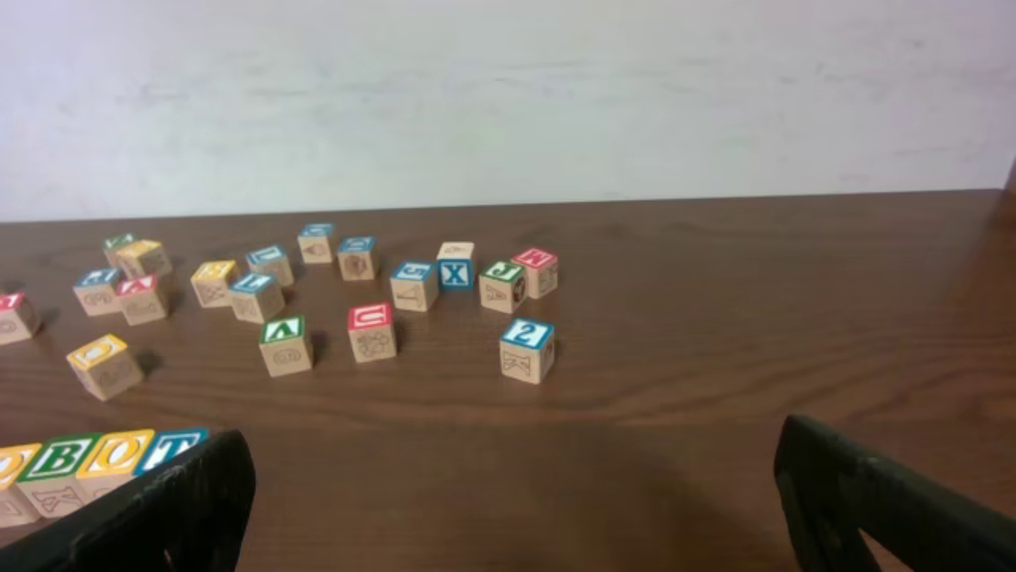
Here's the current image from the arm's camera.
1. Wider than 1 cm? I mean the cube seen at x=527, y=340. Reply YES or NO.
YES
